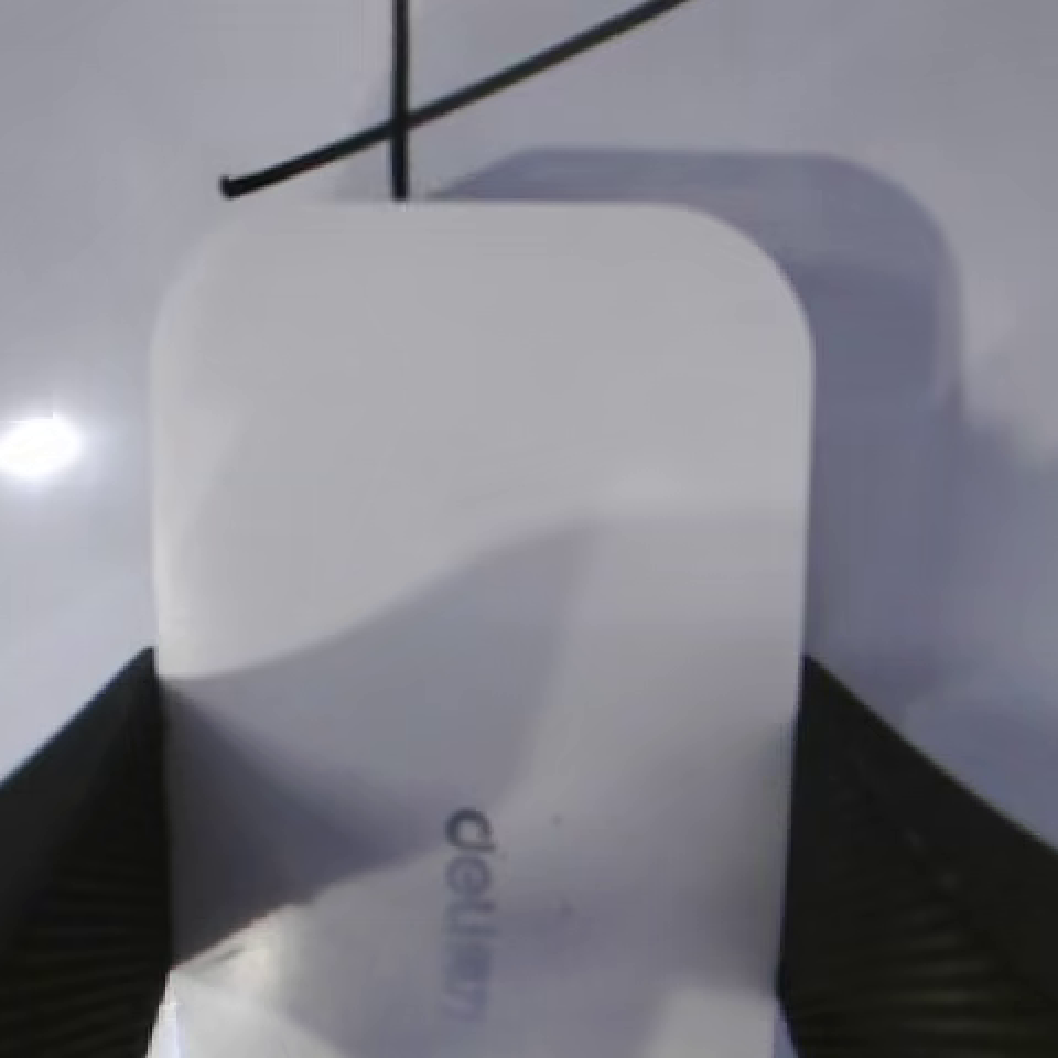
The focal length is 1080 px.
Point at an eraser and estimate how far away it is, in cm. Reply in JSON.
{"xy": [477, 554], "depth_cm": 10.1}
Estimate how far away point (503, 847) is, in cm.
10.3
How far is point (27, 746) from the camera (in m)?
0.162
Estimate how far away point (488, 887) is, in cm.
10.4
